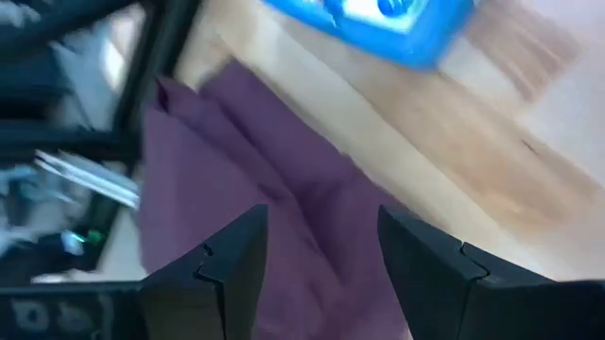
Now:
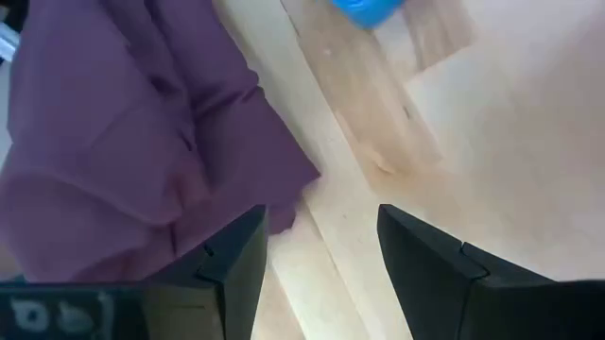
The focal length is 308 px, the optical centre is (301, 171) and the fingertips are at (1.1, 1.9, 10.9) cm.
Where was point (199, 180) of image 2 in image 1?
[334, 281]
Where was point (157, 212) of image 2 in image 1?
[302, 320]
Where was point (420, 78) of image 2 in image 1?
[532, 111]
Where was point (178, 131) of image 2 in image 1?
[301, 237]
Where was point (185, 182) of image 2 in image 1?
[322, 282]
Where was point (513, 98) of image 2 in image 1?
out of view
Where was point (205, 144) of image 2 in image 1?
[325, 237]
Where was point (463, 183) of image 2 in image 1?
out of view
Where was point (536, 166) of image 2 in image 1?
out of view
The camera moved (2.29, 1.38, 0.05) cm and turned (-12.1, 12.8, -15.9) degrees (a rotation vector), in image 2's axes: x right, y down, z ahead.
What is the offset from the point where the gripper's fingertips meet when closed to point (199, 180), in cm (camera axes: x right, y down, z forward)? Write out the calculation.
Match in image 1: (334, 281)
Lens distortion: small
Corrected for the turn = (334, 281) rotated by (12.1, -12.8, 15.9) degrees = (244, 208)
Shift in x = 244 − 199 = 45 px
Pixels from centre = 244 − 301 = -57 px
Depth = (focal length × move right − pixels from centre × move ahead) ÷ shift = (308 × 2.29 − (-57) × 0.05) ÷ 45 = (705.32 − (-2.85)) ÷ 45 = 708.17 ÷ 45 = 15.7 cm
Right of the camera = (x − centre x) × depth ÷ focal length = (199 − 301) × 15.7 ÷ 308 = -5.2 cm
Down from the camera = (y − centre y) × depth ÷ focal length = (180 − 171) × 15.7 ÷ 308 = 0.5 cm
From the fingertips = (right, down, depth) − fingertips = (-5.2, 0.5, 15.7) − (1.1, 1.9, 10.9) = (-6.3, -1.4, 4.8) cm
Would closing now pinch that exact spot? no
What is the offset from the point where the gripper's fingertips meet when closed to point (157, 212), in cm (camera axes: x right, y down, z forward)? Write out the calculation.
Match in image 1: (302, 320)
Lens distortion: small
Corrected for the turn = (302, 320) rotated by (12.1, -12.8, 15.9) degrees = (204, 236)
Shift in x = 204 − 157 = 47 px
Pixels from centre = 204 − 301 = -97 px
Depth = (focal length × move right − pixels from centre × move ahead) ÷ shift = (308 × 2.29 − (-97) × 0.05) ÷ 47 = (705.32 − (-4.85)) ÷ 47 = 710.17 ÷ 47 = 15.1 cm
Right of the camera = (x − centre x) × depth ÷ focal length = (157 − 301) × 15.1 ÷ 308 = -7.1 cm
Down from the camera = (y − centre y) × depth ÷ focal length = (212 − 171) × 15.1 ÷ 308 = 2.0 cm
From the fingertips = (right, down, depth) − fingertips = (-7.1, 2.0, 15.1) − (1.1, 1.9, 10.9) = (-8.2, 0.1, 4.2) cm
Would closing now pinch that exact spot? no
